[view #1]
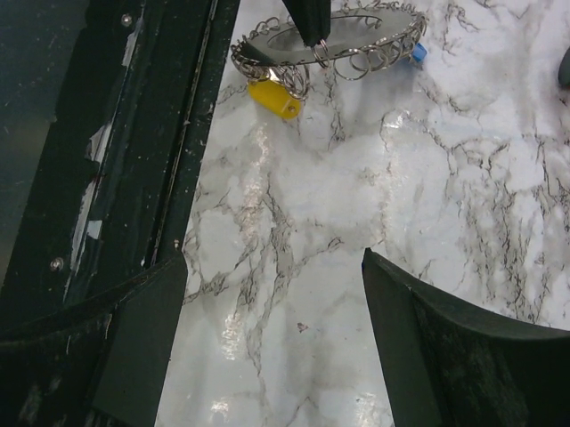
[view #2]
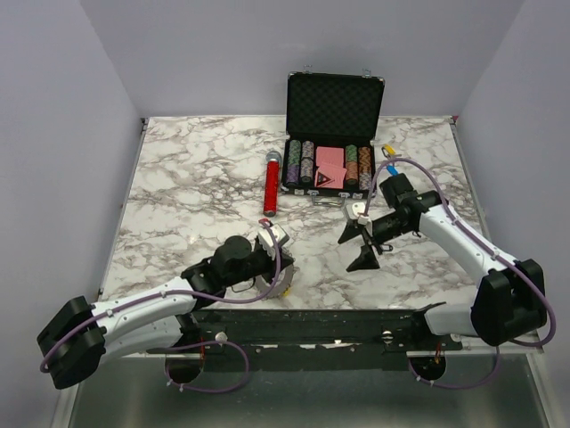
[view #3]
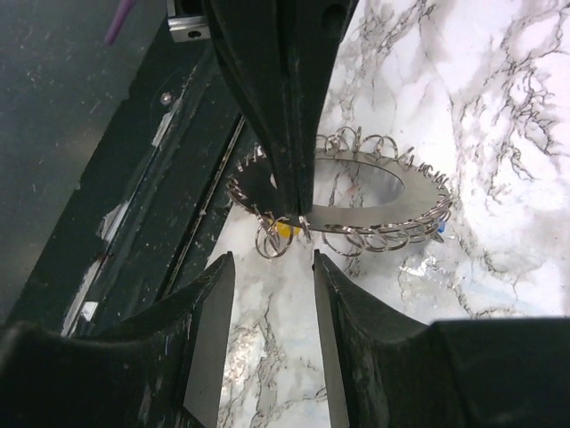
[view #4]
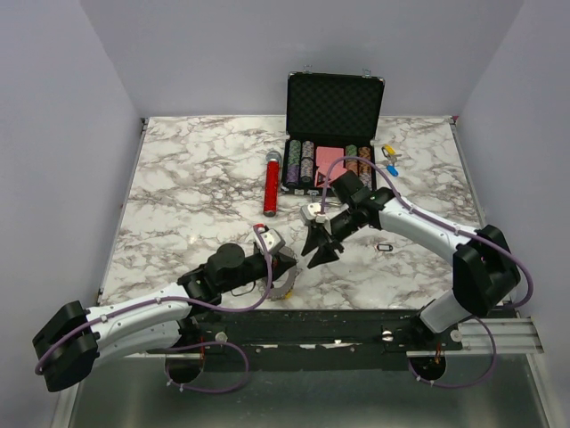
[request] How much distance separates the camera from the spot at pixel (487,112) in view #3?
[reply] 11.2 in
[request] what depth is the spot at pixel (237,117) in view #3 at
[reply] 12.8 in
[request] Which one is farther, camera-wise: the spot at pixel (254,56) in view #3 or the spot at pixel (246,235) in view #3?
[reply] the spot at pixel (246,235) in view #3
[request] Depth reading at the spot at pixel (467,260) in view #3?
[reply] 10.1 in
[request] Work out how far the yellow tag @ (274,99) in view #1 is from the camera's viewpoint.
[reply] 11.1 in
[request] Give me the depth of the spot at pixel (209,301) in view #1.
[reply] 10.9 in
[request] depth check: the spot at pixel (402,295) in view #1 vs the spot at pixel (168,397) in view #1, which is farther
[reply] the spot at pixel (168,397) in view #1
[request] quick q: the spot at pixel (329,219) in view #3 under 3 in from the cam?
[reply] nope
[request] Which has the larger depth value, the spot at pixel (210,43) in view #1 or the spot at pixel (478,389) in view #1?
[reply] the spot at pixel (210,43) in view #1
